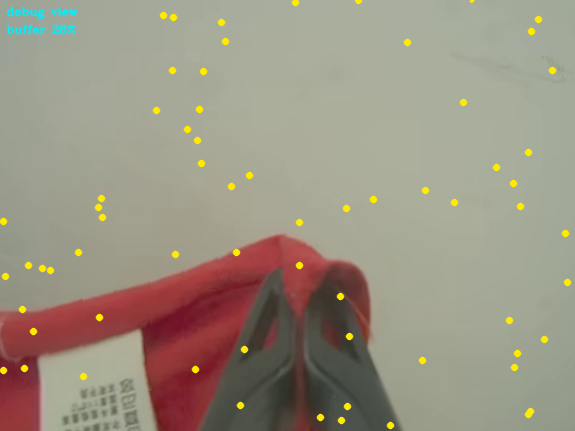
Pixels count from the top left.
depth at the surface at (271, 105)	0.511 m
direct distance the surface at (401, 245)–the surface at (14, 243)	0.416 m
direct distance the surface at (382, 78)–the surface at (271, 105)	0.107 m
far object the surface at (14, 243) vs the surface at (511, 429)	The surface at (14, 243)
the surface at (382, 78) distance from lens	0.483 m
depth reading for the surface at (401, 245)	0.458 m
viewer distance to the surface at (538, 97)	0.453 m
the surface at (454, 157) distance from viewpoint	0.462 m
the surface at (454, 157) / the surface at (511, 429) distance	0.253 m
